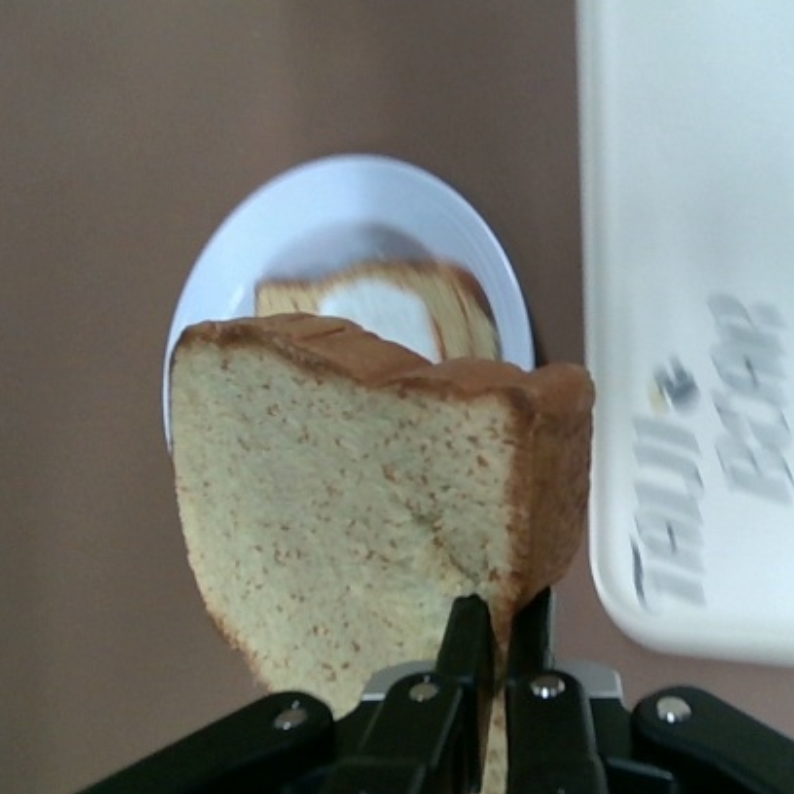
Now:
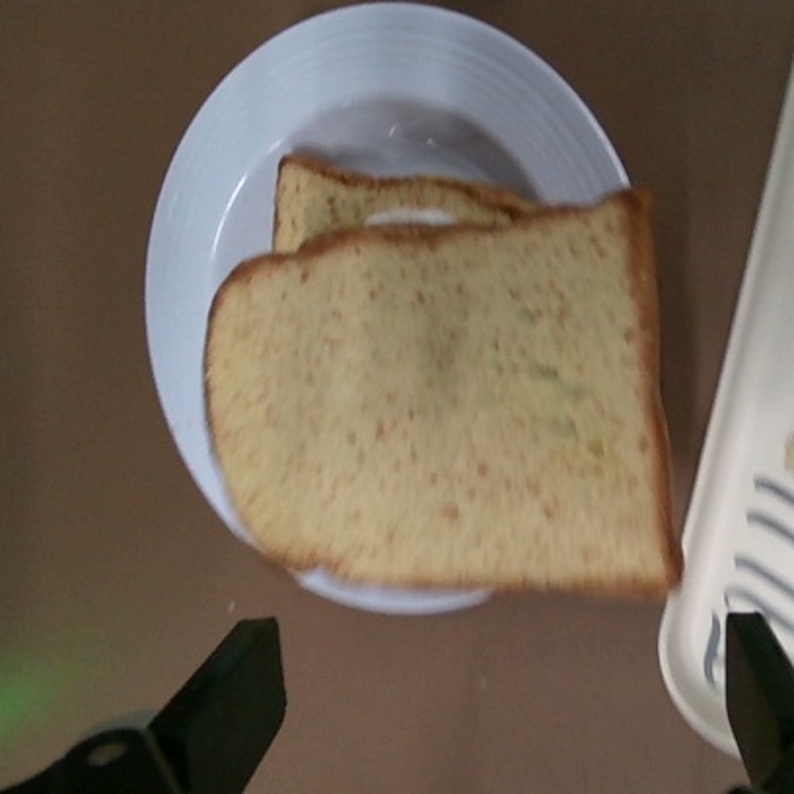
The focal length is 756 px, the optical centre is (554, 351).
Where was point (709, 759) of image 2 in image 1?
[660, 670]
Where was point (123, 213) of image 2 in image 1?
[142, 370]
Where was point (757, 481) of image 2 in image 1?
[636, 423]
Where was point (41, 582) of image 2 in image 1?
[86, 714]
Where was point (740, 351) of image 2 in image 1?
[600, 333]
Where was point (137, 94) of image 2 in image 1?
[147, 280]
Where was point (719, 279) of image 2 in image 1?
[574, 288]
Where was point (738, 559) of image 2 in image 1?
[637, 485]
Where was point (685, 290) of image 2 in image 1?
[554, 303]
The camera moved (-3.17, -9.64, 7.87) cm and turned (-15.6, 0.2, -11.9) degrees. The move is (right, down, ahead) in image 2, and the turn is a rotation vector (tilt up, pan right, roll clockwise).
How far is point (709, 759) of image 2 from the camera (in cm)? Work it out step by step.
Match in image 1: (660, 670)
Lens distortion: small
Without the rotation = (660, 670) rotated by (15.6, -0.2, 11.9) degrees = (607, 462)
Parallax in y = 462 - 759 = -297 px
Pixels from centre = 462 - 351 = 111 px
Depth = (focal length * move down - pixels from centre * move ahead) / parallax = (756 * (-9.64) - 111 * 7.87) / (-297) = (-7287.84 - 873.57) / (-297) = -8161.41 / (-297) = 27.5 cm
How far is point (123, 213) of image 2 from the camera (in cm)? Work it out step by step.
Match in image 1: (142, 370)
Lens distortion: small
Without the rotation = (142, 370) rotated by (15.6, -0.2, 11.9) degrees = (146, 70)
Parallax in y = 70 - 213 = -143 px
Pixels from centre = 70 - 351 = -281 px
Depth = (focal length * move down - pixels from centre * move ahead) / parallax = (756 * (-9.64) - (-281) * 7.87) / (-143) = (-7287.84 - (-2211.47)) / (-143) = -5076.37 / (-143) = 35.5 cm
